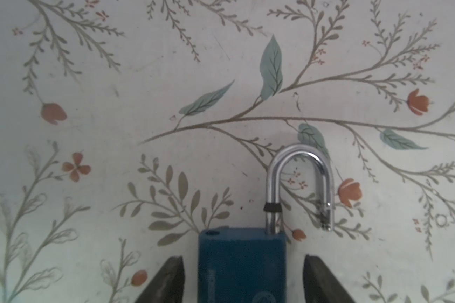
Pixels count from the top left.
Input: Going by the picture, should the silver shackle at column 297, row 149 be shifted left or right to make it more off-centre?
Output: right
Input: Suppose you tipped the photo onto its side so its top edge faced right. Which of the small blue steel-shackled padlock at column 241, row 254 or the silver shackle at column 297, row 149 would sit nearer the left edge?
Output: the small blue steel-shackled padlock
